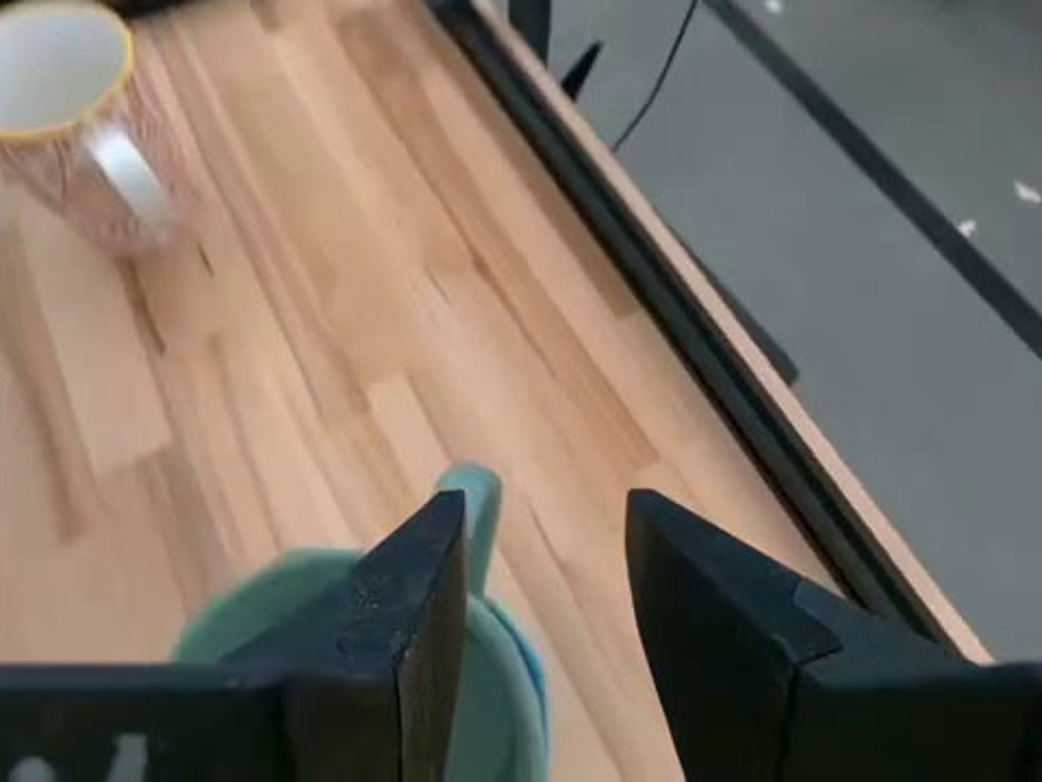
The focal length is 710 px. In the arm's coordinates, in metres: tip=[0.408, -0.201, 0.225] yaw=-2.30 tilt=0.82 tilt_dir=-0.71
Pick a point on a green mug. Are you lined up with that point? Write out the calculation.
Green mug: at (500, 741)
Where the gripper would land, going straight down: (523, 667)
Gap right in the image ≈ -0.009 m
Gap up in the image ≈ -0.031 m
Image right, in the arm's axes = (cos(yaw), sin(yaw)) = (cos(-2.30), sin(-2.30)) = (-0.666, -0.746)
Image up, in the arm's axes = (-sin(yaw), cos(yaw)) = (0.746, -0.666)
Move = gap right · image right + gap up · image up = -0.009 · (-0.666, -0.746) + (-0.031) · (0.746, -0.666) = (-0.017, 0.027) m
Target = tip + move = (0.408, -0.201) + (-0.017, 0.027) = (0.391, -0.174) m
Distance to move = √((-0.017)² + 0.027²) = 0.032 m
Lined up (within 0.02 m)? 0.032 ≥ 0.02, so no
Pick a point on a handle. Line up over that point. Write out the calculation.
Handle: at (118, 159)
Where the gripper would land, going straight down: (523, 667)
Gap right in the image ≈ -0.182 m
Gap up in the image ≈ 0.204 m
Image right, in the arm's axes = (cos(yaw), sin(yaw)) = (cos(-2.30), sin(-2.30)) = (-0.666, -0.746)
Image up, in the arm's axes = (-sin(yaw), cos(yaw)) = (0.746, -0.666)
Move = gap right · image right + gap up · image up = -0.182 · (-0.666, -0.746) + 0.204 · (0.746, -0.666) = (0.273, 0.000) m
Target = tip + move = (0.408, -0.201) + (0.273, 0.000) = (0.681, -0.201) m
Distance to move = √(0.273² + 0.000²) = 0.273 m
Lined up before moving (within 0.02 m)? 0.273 ≥ 0.02, so no
